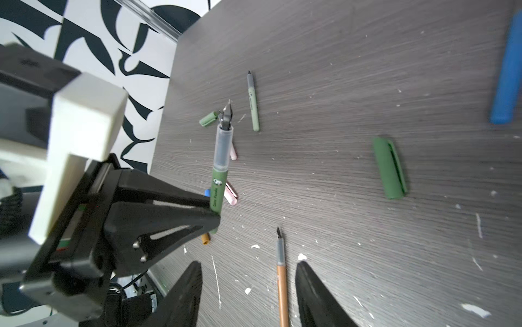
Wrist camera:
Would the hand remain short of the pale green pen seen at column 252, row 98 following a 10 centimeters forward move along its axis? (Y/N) Y.
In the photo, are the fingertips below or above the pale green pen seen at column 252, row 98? Below.
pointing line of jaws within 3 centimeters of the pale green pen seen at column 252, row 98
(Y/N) N.
